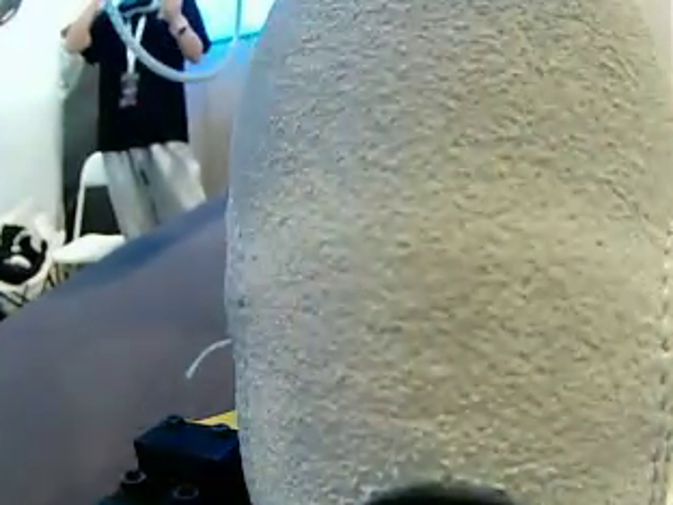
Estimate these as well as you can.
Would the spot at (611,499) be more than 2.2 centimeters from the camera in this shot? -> yep
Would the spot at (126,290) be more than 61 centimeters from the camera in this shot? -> nope
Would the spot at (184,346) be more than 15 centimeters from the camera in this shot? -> yep
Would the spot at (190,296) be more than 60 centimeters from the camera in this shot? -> nope
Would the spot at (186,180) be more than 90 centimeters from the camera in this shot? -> yep
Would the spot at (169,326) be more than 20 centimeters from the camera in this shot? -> yep
